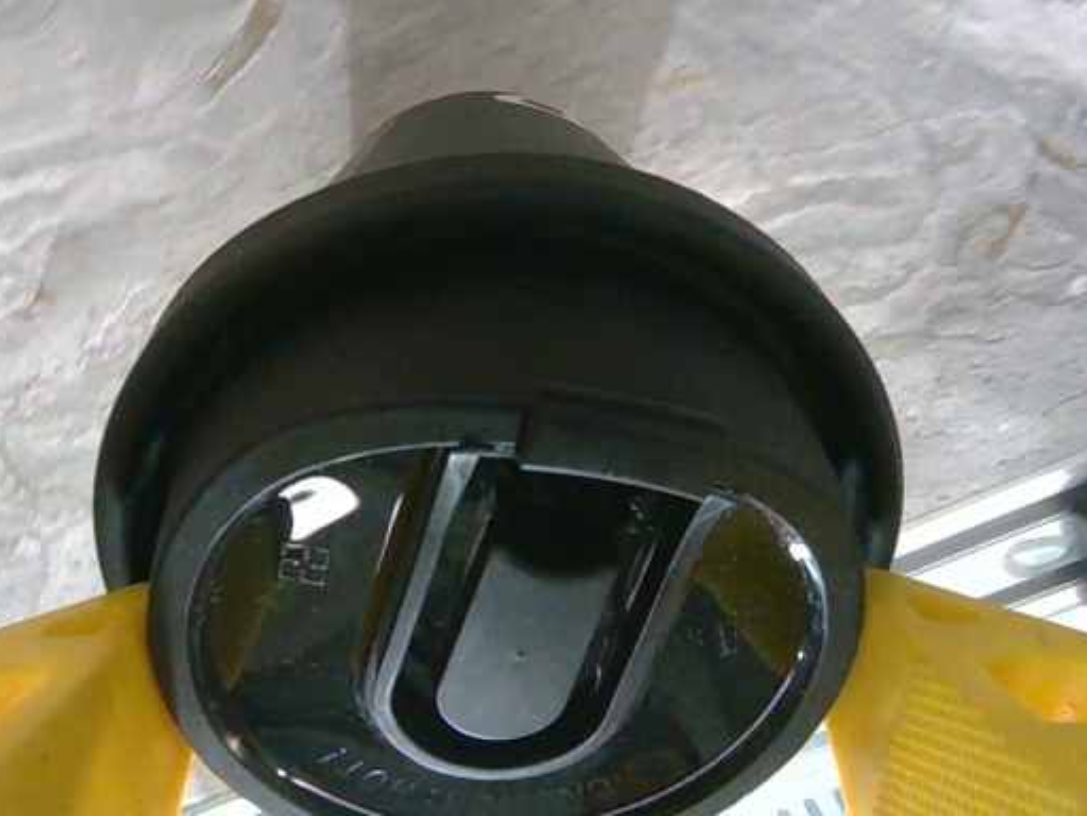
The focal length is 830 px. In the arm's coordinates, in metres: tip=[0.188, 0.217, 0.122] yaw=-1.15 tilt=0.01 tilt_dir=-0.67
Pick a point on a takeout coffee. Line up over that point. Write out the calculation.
Takeout coffee: at (499, 434)
Where the gripper would land: (511, 621)
Error right in the image ~ -0.001 m
Error up in the image ~ 0.032 m
Image right, in the arm's axes = (cos(yaw), sin(yaw)) = (cos(-1.15), sin(-1.15)) = (0.408, -0.913)
Image up, in the arm's axes = (-sin(yaw), cos(yaw)) = (0.913, 0.408)
Move = error right * image right + error up * image up = -0.001 * (0.408, -0.913) + 0.032 * (0.913, 0.408) = (0.029, 0.014) m
Goal = tip + move = (0.188, 0.217) + (0.029, 0.014) = (0.217, 0.231) m
Length of the move = sqrt(0.029**2 + 0.014**2) = 0.032 m
Lined up before the move (within 0.02 m)? 0.032 >= 0.02, so no
